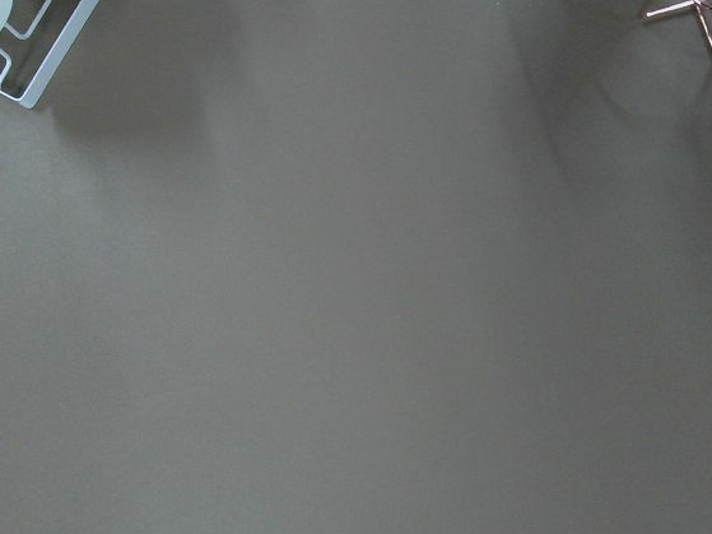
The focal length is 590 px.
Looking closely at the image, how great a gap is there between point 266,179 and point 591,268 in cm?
23.0

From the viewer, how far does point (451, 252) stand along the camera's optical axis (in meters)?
0.402

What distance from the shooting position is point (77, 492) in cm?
40.1

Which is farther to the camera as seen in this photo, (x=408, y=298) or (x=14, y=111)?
(x=14, y=111)

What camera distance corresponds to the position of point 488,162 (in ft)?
1.342

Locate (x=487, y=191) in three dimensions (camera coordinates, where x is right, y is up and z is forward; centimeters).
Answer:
(9.0, 5.1, 40.6)

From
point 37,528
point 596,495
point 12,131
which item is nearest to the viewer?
point 596,495

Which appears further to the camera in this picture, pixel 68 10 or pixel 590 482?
pixel 68 10

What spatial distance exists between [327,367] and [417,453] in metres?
0.081

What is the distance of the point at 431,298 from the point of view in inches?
15.70

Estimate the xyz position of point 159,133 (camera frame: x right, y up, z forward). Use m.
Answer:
(-0.142, 0.097, 0.432)

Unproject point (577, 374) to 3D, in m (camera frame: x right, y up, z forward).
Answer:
(0.144, -0.070, 0.384)

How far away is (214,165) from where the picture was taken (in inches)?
16.74

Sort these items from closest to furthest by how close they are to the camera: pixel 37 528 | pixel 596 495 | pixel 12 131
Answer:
pixel 596 495 → pixel 37 528 → pixel 12 131

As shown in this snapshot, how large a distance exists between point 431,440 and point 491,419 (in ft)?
0.135

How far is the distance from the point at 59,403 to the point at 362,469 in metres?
0.215

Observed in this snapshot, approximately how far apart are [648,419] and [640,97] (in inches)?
8.50

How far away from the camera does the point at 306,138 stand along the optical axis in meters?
0.422

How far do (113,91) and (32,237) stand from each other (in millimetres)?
122

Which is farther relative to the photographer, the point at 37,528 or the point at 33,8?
the point at 33,8

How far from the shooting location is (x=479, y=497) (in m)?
0.378

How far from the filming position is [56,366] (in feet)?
1.359

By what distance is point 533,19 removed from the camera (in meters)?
0.421
